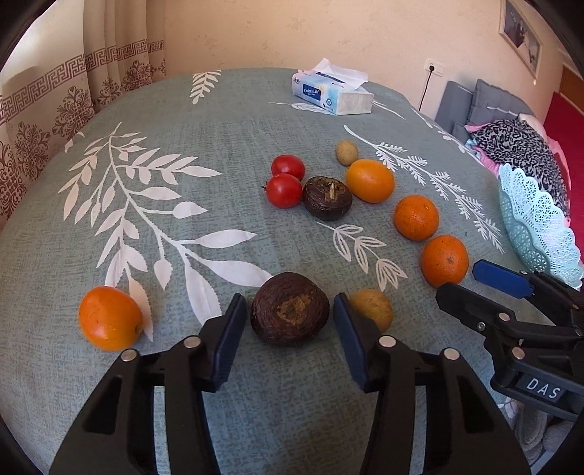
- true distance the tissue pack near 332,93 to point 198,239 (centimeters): 29.2
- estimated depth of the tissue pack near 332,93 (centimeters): 28.5
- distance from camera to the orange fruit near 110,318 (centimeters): 8.1
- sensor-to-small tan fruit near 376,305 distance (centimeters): 11.1
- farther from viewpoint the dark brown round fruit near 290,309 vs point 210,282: point 210,282
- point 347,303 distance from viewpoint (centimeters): 10.5
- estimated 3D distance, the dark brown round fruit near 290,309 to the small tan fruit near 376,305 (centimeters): 4.6
